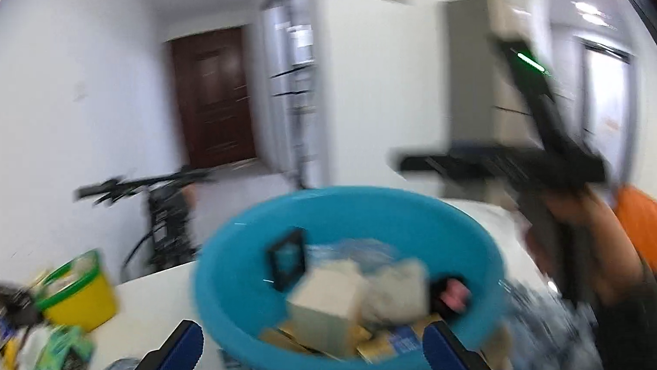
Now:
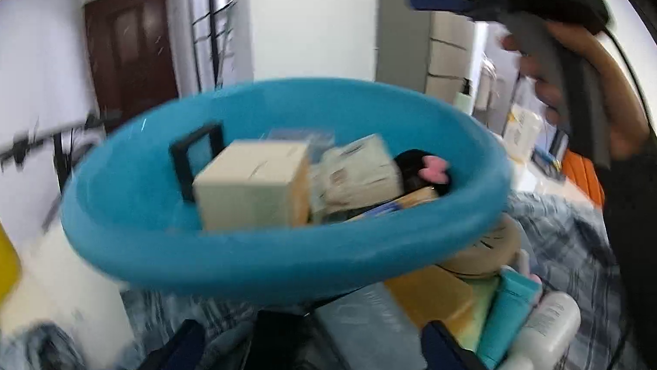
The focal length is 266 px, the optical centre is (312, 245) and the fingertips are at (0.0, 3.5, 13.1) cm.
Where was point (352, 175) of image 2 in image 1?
[394, 299]
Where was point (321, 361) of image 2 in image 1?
out of view
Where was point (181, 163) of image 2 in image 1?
[270, 260]
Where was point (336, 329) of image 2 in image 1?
out of view
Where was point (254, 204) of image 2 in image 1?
[325, 324]
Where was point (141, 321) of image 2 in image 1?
out of view
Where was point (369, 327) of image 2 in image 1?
out of view
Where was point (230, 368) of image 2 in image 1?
out of view
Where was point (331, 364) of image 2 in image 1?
out of view
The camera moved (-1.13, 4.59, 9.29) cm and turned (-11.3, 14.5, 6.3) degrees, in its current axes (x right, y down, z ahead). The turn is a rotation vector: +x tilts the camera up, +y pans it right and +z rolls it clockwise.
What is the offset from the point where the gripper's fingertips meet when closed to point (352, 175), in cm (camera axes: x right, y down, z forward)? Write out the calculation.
In image 1: (394, 299)
Lens distortion: too large to triangulate
Depth by eye ≈ 18.5 cm
Right of the camera ≈ 2.9 cm
Down from the camera ≈ -5.0 cm
Offset = (right, down, depth) - fingertips = (2.9, -5.0, 18.5) - (0.0, 3.5, 13.1) = (2.9, -8.5, 5.4) cm
Between the fingers? no
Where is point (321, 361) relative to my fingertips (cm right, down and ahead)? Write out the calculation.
In image 1: out of view, so can't triangulate
Depth by eye ≈ 14.3 cm
Right of the camera ≈ 0.5 cm
Down from the camera ≈ 6.7 cm
Offset = (right, down, depth) - fingertips = (0.5, 6.7, 14.3) - (0.0, 3.5, 13.1) = (0.5, 3.2, 1.2) cm
Between the fingers? no
